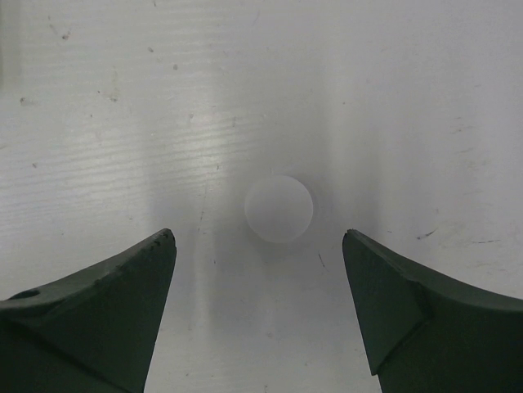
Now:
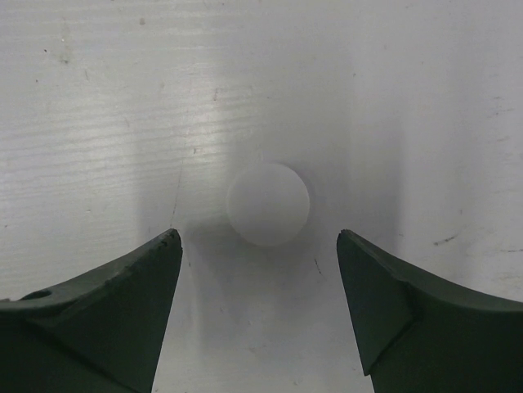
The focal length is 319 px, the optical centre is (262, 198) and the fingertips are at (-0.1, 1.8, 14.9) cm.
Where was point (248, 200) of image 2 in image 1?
[262, 206]
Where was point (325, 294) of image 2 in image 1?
[329, 284]
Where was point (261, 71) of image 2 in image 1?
[270, 103]
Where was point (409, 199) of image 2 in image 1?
[394, 201]
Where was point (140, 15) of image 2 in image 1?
[173, 62]
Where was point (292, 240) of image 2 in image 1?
[299, 238]
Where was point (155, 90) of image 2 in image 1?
[186, 120]
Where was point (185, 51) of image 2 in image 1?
[209, 89]
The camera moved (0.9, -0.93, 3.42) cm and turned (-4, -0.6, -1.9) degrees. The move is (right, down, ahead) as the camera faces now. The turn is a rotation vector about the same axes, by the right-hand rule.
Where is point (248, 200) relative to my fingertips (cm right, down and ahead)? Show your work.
Same point in image 1: (262, 206)
Lens distortion: small
Without the rotation = (262, 206) rotated by (4, 0.6, 1.9) degrees = (265, 184)
Shift in x = 265 - 248 = 17 px
Pixels from centre = 265 - 262 = 3 px
Depth = (focal length * move right - pixels from centre * move ahead) / shift = (319 * 0.9 - 3 * 3.42) / 17 = (287.1 - 10.26) / 17 = 276.84 / 17 = 16.3 cm
Right of the camera = (x - centre x) * depth / focal length = (248 - 262) * 16.3 / 319 = -0.7 cm
Down from the camera = (y - centre y) * depth / focal length = (200 - 198) * 16.3 / 319 = 0.1 cm
Offset = (right, down, depth) - fingertips = (-0.7, 0.1, 16.3) - (-0.1, 1.8, 14.9) = (-0.6, -1.7, 1.4) cm
Between the fingers? no
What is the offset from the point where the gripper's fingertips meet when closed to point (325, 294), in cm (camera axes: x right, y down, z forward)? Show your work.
Same point in image 1: (329, 284)
Lens distortion: small
Without the rotation = (329, 284) rotated by (4, 0.6, 1.9) degrees = (329, 263)
Shift in y = 263 - 294 = -31 px
Pixels from centre = 263 - 198 = 65 px
Depth = (focal length * move down - pixels from centre * move ahead) / shift = (319 * (-0.93) - 65 * 3.42) / (-31) = (-296.67 - 222.3) / (-31) = -518.97 / (-31) = 16.7 cm
Right of the camera = (x - centre x) * depth / focal length = (325 - 262) * 16.7 / 319 = 3.3 cm
Down from the camera = (y - centre y) * depth / focal length = (294 - 198) * 16.7 / 319 = 5.0 cm
Offset = (right, down, depth) - fingertips = (3.3, 5.0, 16.7) - (-0.1, 1.8, 14.9) = (3.4, 3.2, 1.8) cm
Between the fingers? no
